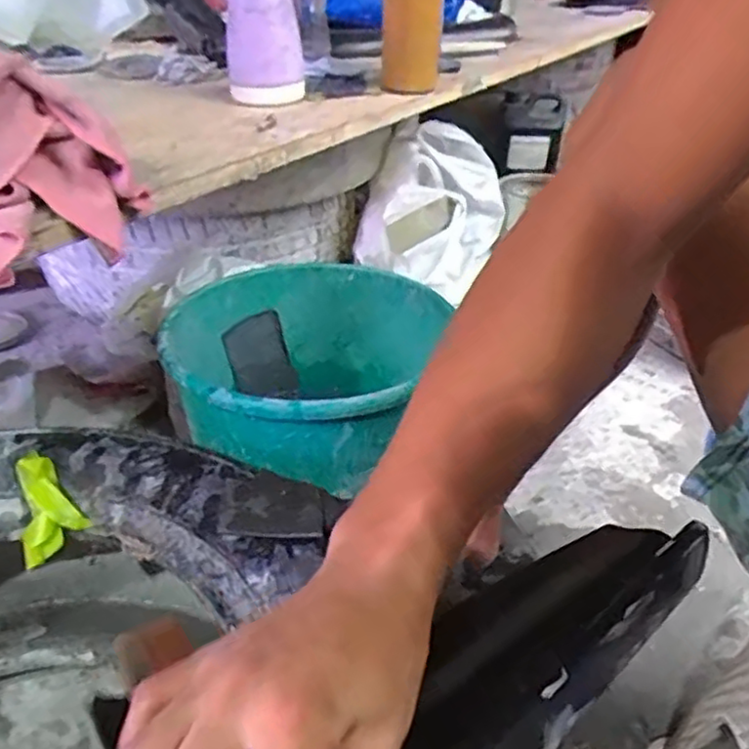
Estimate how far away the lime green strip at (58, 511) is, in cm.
50.1
